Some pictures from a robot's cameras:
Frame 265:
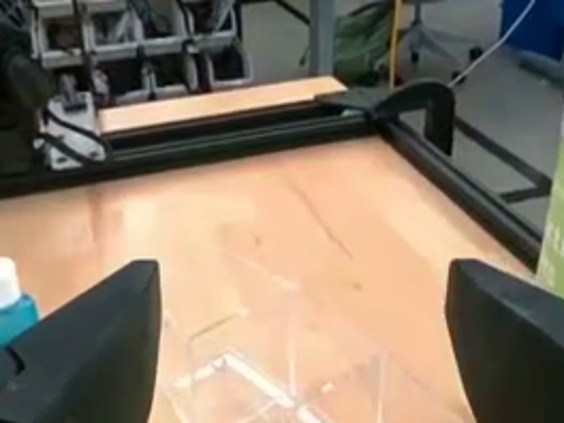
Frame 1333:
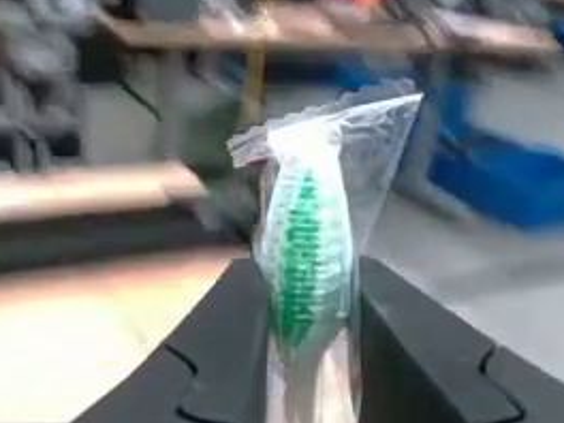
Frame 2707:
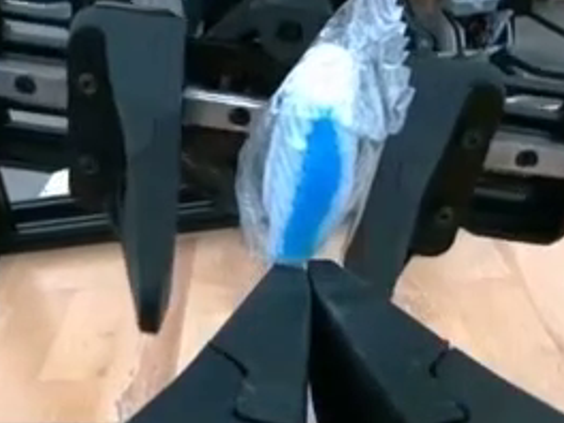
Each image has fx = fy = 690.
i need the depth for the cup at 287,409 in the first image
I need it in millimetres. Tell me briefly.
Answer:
Estimated at 406 mm.
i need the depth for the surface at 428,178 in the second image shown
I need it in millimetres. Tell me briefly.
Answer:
It's roughly 3150 mm from the lens.
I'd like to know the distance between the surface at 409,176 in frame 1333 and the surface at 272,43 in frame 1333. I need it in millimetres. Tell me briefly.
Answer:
Around 1220 mm, point to point.
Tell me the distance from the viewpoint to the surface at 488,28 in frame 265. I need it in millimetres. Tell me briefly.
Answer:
Depth: 3624 mm.
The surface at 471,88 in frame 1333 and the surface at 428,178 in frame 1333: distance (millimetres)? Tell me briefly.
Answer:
Around 461 mm, point to point.
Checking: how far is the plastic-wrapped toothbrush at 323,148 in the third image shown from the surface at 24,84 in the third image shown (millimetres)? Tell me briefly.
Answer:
Estimated: 114 mm.
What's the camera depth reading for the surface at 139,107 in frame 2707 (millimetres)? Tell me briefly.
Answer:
Its depth is about 157 mm.
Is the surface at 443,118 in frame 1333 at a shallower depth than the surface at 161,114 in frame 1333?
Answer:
No.
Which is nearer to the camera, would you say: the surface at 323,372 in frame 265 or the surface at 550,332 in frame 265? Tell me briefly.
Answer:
The surface at 550,332 in frame 265 is closest.
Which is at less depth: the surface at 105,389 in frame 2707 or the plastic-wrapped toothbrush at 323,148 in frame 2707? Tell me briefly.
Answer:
the plastic-wrapped toothbrush at 323,148 in frame 2707
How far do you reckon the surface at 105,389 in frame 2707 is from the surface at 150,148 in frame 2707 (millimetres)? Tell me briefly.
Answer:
They're about 323 mm apart.
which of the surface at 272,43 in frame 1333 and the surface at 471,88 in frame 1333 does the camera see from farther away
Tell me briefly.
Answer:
The surface at 471,88 in frame 1333 is deeper.
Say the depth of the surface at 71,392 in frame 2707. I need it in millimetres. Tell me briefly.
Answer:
The depth is 437 mm.
